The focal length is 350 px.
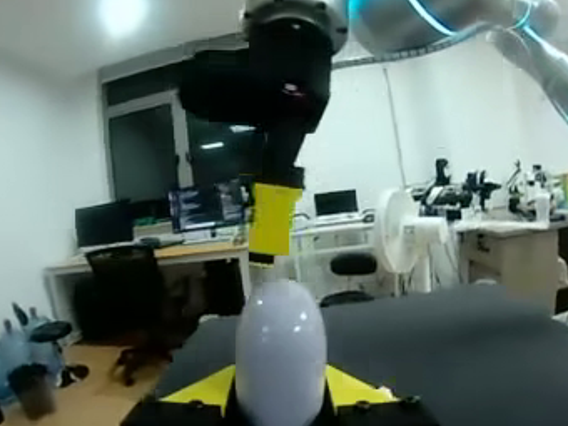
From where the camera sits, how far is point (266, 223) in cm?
22.2

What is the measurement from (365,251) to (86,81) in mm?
3057

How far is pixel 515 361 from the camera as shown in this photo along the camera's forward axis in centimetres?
37.3

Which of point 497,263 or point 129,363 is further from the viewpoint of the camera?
point 129,363

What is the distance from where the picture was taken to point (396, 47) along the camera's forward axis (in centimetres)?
31.8

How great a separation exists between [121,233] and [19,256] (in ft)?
2.859

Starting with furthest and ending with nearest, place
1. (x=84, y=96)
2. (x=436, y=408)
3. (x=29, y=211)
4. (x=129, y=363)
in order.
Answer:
(x=84, y=96), (x=29, y=211), (x=129, y=363), (x=436, y=408)

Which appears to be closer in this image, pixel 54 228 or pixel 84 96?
pixel 54 228

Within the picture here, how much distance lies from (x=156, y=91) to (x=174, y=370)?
3156 millimetres

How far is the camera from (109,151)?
10.350 ft

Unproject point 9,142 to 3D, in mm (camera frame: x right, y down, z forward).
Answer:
(-2046, -568, 2007)

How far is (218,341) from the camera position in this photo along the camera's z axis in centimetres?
62.6

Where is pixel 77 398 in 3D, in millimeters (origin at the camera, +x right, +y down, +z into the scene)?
(-1233, 1085, 1615)

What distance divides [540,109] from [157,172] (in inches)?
144.73

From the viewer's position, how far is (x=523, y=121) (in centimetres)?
257.1

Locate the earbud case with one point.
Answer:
(279,360)

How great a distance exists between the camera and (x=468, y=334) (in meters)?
0.492

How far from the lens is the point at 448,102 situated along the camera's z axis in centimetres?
267.9
